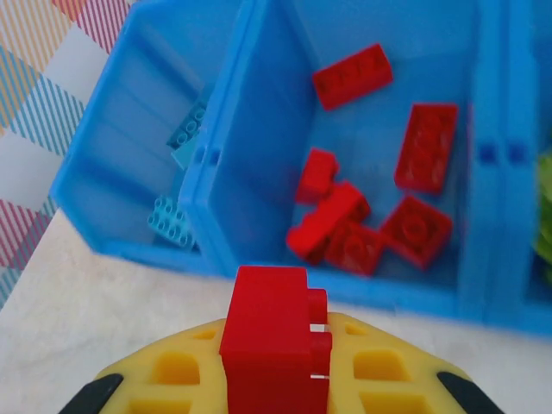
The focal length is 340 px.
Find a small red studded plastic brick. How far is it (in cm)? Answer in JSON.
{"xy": [417, 230], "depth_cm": 21.5}
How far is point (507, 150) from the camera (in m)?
0.14
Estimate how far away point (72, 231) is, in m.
0.42
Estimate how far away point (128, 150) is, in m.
0.32
